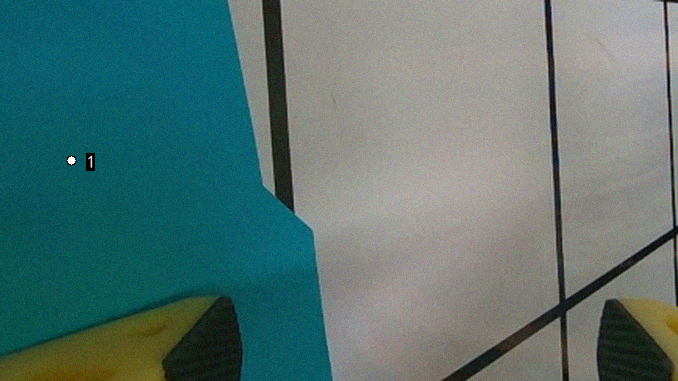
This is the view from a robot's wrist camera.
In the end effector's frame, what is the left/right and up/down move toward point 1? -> 4.5 cm left, then 3.0 cm up
